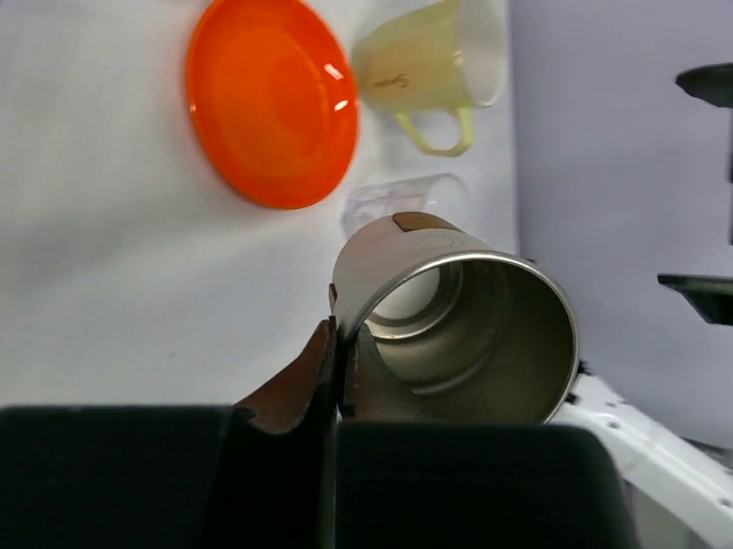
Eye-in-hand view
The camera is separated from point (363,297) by 12.7 centimeters.
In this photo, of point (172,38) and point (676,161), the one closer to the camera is point (172,38).
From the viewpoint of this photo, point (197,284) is 30.1 centimeters away.
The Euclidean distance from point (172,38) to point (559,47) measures 53.7 centimeters.
